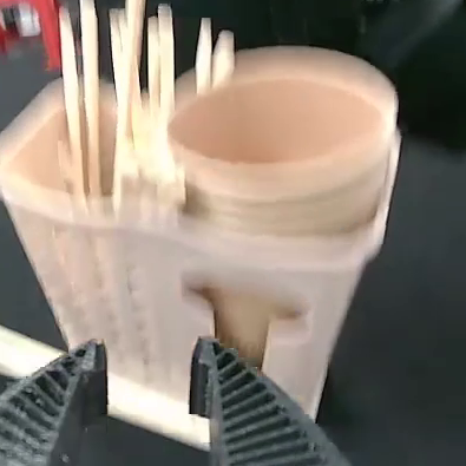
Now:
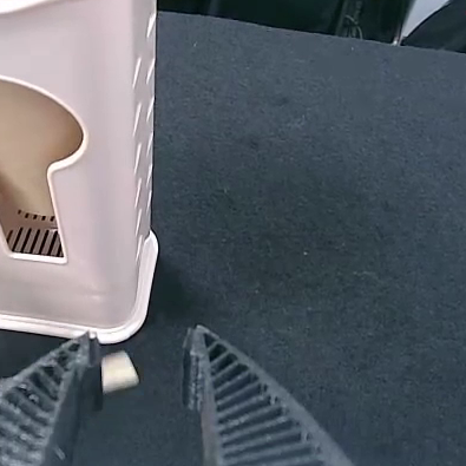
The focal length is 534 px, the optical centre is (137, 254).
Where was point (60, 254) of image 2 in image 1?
hidden
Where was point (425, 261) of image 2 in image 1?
out of view
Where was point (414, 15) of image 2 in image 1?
out of view
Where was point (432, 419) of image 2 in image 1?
out of view
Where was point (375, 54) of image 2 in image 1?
out of view
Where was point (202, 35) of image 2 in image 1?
hidden
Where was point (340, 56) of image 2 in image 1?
out of view
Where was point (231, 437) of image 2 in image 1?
on the gripper
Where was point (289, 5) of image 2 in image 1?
[445, 107]
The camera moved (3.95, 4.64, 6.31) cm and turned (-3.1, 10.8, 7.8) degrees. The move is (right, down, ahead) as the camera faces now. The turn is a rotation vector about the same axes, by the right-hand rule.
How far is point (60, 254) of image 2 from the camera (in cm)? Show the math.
Match in image 1: hidden, so can't triangulate
Depth by eye ≈ 19.4 cm
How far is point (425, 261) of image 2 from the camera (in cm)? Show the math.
Match in image 1: out of view, so can't triangulate
Depth by eye ≈ 25.1 cm
